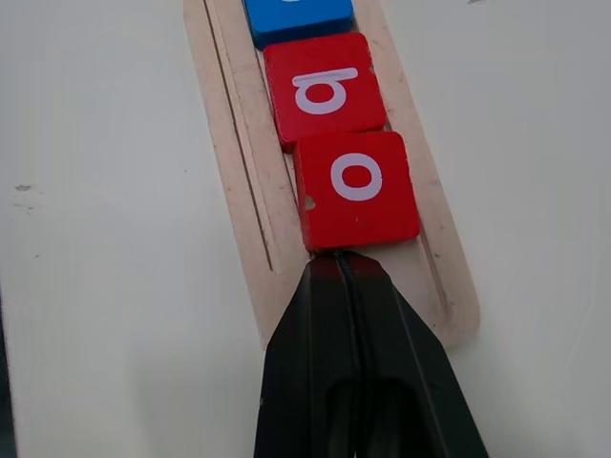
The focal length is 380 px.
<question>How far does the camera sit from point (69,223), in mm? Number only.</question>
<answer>123</answer>
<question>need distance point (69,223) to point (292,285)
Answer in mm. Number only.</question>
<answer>78</answer>
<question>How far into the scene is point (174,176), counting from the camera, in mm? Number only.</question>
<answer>125</answer>
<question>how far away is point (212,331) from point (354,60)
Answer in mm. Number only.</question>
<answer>93</answer>
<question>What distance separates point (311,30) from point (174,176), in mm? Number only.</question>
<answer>64</answer>
